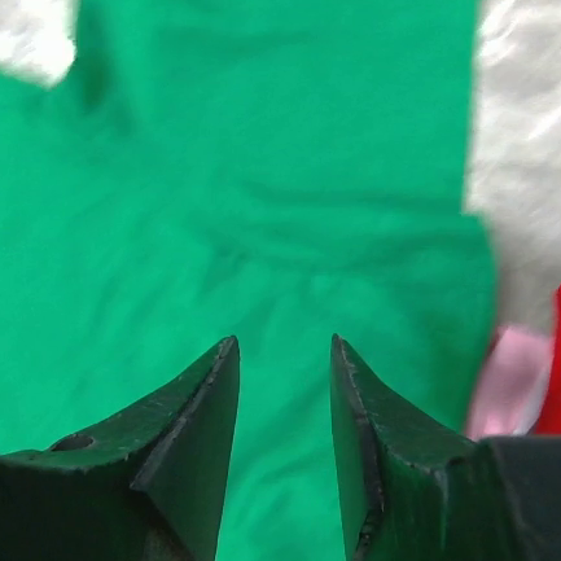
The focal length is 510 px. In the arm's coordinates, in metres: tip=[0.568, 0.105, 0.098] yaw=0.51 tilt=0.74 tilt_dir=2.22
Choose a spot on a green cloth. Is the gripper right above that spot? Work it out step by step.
Green cloth: pixel (240, 166)
Where the gripper would land: (312, 302)
Offset right in the picture ≈ -0.031 m
Offset up in the picture ≈ 0.059 m
Picture right, in the arm's axes = (cos(yaw), sin(yaw)) = (cos(0.51), sin(0.51)) = (0.873, 0.488)
Picture up, in the arm's axes = (-sin(yaw), cos(yaw)) = (-0.488, 0.873)
Move = offset right × picture right + offset up × picture up = -0.031 × (0.873, 0.488) + 0.059 × (-0.488, 0.873) = (-0.056, 0.036) m
Goal = tip + move = (0.568, 0.105) + (-0.056, 0.036) = (0.512, 0.141) m
Length of the move = √((-0.056)² + 0.036²) = 0.067 m
Lined up (within 0.02 m)? 0.067 ≥ 0.02, so no
